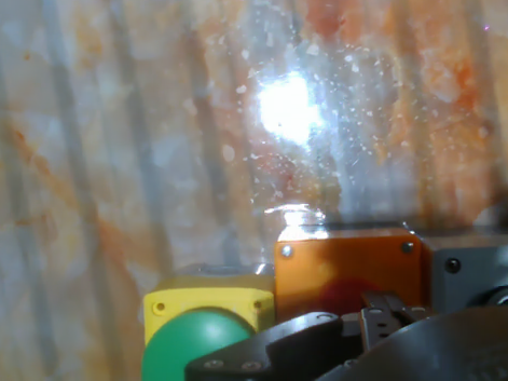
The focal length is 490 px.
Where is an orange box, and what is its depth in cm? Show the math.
Location: (335, 263)
Edge pixels: (275, 276), (426, 259)
Size in pixels = sqrt((426 - 275)^2 + (276 - 259)^2) = 152 px
Actual size: about 8.2 cm
Depth = focal length * actual size / size in pixels = 490 * 8.2 / 152 = 26.4 cm
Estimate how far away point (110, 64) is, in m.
0.324
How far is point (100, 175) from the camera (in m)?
0.327
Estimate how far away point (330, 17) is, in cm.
31.8
